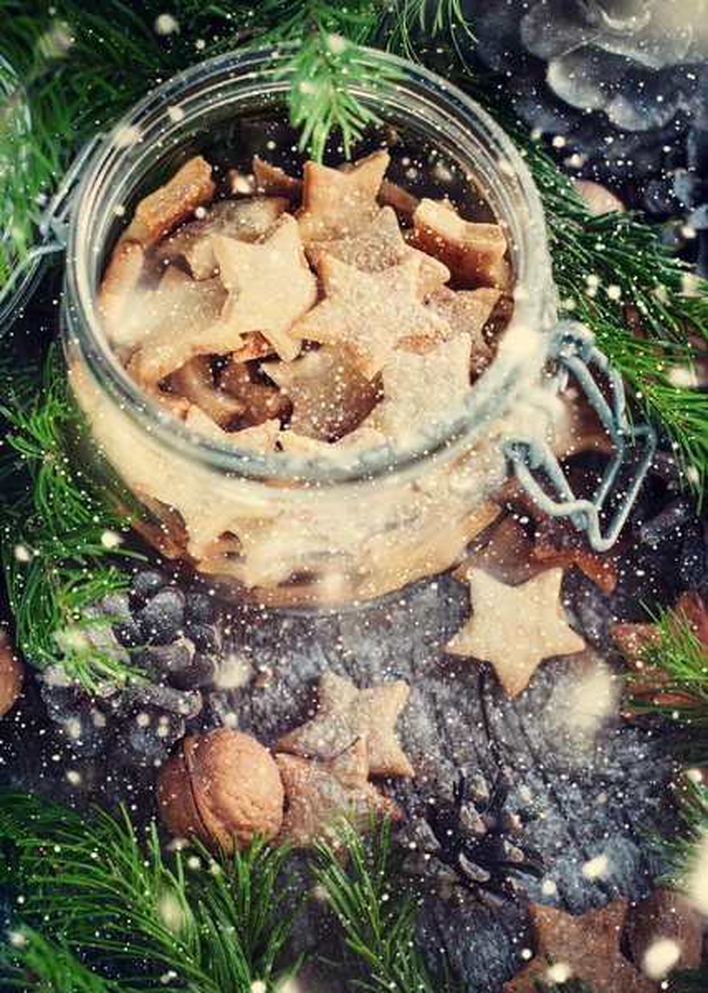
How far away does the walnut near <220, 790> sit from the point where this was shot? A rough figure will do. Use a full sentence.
The walnut near <220, 790> is at a depth of 19 inches.
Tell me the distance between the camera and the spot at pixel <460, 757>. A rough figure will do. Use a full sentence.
The distance between the lens and the spot at pixel <460, 757> is 21 inches.
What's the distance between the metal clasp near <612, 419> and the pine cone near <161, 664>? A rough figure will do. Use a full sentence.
The 3D distance between the metal clasp near <612, 419> and the pine cone near <161, 664> comes to 5 inches.
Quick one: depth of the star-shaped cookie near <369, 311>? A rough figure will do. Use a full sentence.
The star-shaped cookie near <369, 311> lies at roughly 18 inches from the camera.
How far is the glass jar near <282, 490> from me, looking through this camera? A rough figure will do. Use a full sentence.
From where the picture was taken, the glass jar near <282, 490> is about 17 inches away.
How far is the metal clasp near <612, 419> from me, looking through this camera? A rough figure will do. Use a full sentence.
The camera depth at the metal clasp near <612, 419> is 19 inches.
